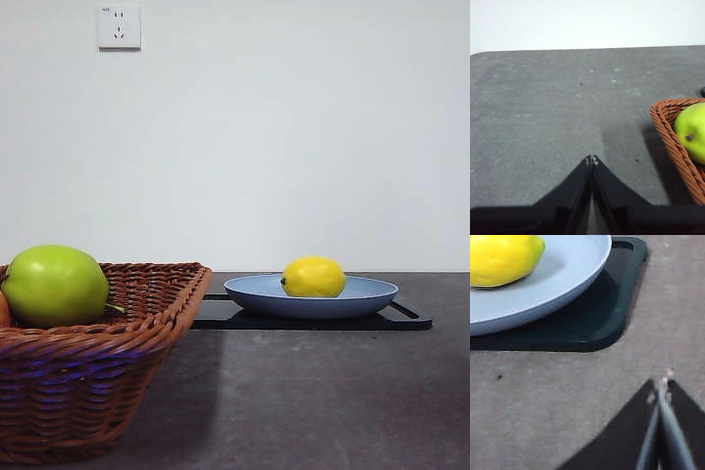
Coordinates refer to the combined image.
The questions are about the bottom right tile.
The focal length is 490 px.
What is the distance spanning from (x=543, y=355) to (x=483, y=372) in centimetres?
4.0

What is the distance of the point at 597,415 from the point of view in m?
0.300

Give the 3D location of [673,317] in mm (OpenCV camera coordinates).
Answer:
(64, -26, 364)

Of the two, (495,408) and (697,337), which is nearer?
(495,408)

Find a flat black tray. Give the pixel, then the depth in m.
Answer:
(598, 316), 0.370 m

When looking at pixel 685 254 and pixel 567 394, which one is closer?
pixel 567 394

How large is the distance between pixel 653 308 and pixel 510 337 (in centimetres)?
10.9

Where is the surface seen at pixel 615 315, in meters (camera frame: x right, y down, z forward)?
(0.021, -0.027, 0.364)

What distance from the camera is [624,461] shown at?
89mm

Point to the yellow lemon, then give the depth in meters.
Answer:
(491,249), 0.380 meters

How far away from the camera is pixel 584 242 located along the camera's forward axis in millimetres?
440

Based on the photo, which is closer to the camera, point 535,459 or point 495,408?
point 535,459

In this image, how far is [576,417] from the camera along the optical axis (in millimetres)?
302

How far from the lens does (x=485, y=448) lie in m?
0.296

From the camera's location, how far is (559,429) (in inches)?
11.69

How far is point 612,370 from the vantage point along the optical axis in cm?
32.9

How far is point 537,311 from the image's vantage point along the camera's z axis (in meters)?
0.353

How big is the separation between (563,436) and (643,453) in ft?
0.659

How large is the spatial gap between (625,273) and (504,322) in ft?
0.382
